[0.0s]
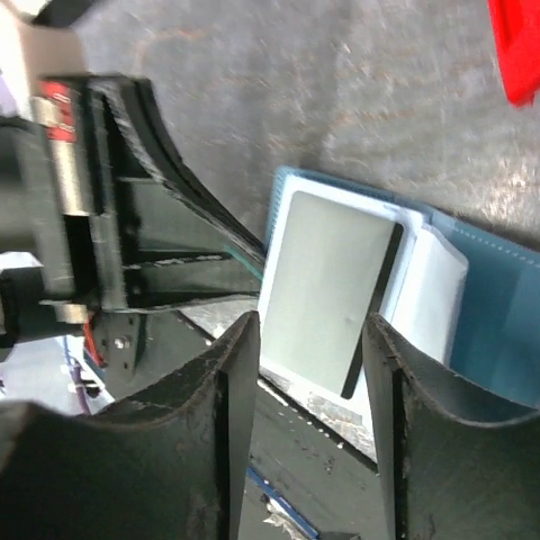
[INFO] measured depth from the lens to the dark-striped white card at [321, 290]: 7.8 inches
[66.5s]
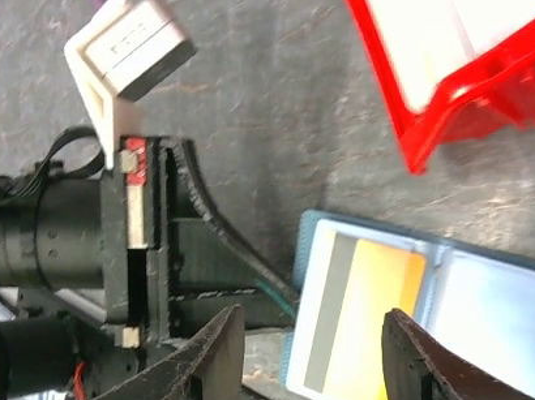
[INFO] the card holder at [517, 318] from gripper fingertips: 4.1 inches
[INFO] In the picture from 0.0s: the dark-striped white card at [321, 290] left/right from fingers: 0.2 inches to the right
